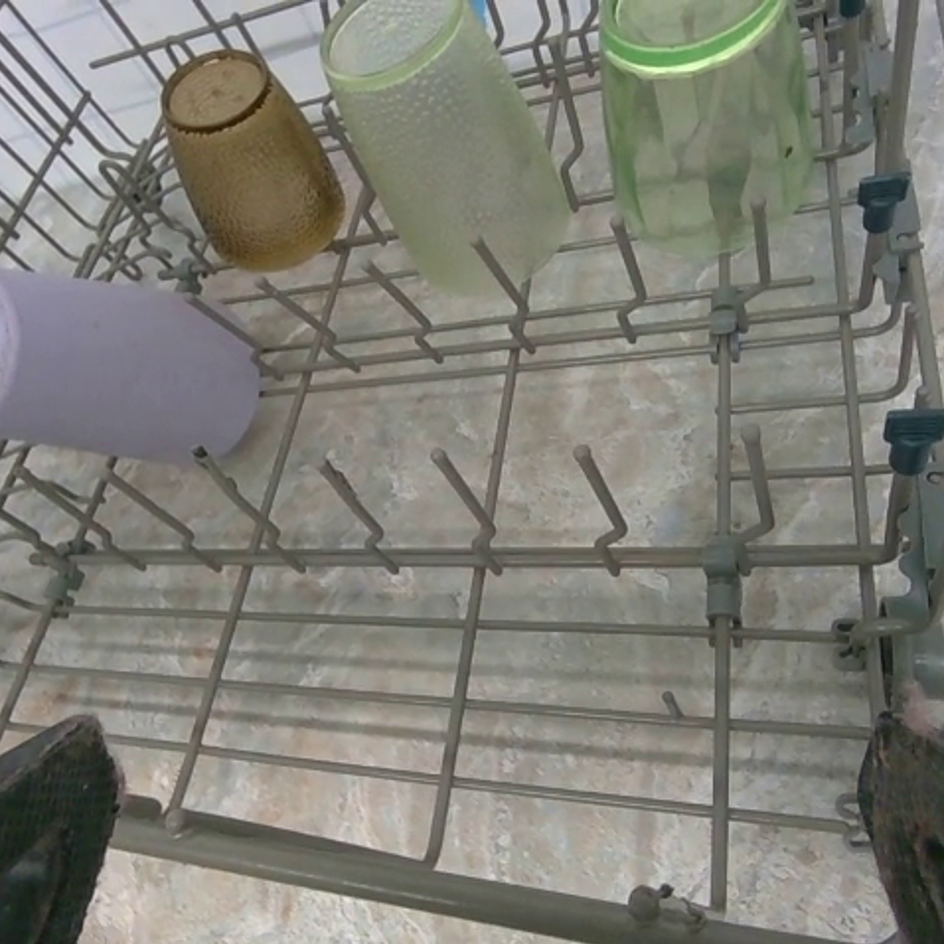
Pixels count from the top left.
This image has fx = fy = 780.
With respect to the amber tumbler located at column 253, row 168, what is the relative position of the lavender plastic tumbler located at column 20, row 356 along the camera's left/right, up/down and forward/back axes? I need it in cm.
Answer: Left 6.3cm, down 9.3cm, back 6.9cm.
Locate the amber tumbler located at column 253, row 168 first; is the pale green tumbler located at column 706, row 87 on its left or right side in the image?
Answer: Right.
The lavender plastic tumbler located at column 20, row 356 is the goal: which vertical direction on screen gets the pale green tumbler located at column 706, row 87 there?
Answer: Down.
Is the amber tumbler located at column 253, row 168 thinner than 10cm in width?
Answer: Yep.
